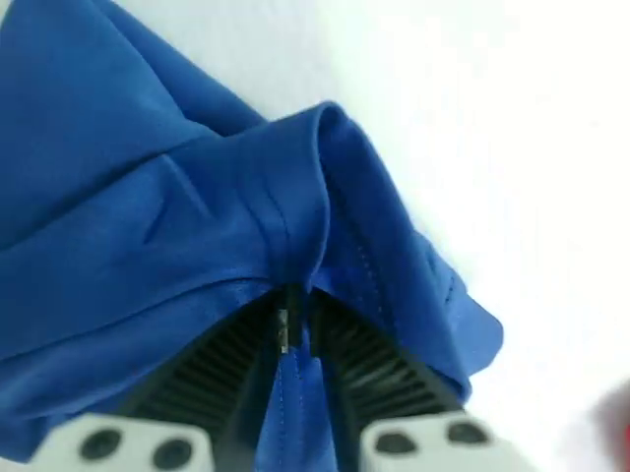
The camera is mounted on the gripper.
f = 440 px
Let me know the depth of the blue shirt at (x=197, y=206). Approx. 0.128 m
How far does the camera sit from point (x=284, y=218)? Approx. 0.127 m
In this picture, how far from the camera is point (x=500, y=256)? Approx. 0.152 m
